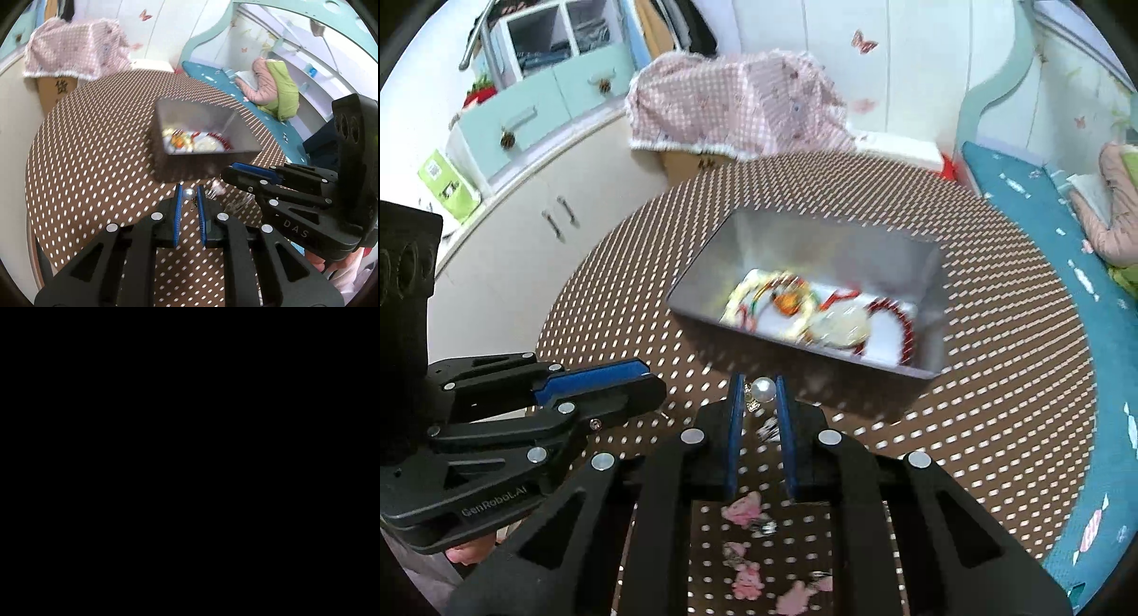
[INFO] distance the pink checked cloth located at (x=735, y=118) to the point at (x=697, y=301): 81.7 cm
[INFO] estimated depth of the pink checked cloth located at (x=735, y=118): 75.8 cm
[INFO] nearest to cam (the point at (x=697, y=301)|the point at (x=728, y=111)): The point at (x=697, y=301)
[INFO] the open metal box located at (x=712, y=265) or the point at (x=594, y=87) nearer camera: The open metal box located at (x=712, y=265)
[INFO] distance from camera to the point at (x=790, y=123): 99.7 cm
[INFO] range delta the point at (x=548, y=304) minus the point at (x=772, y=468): 60.3 cm
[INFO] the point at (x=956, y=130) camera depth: 99.6 cm
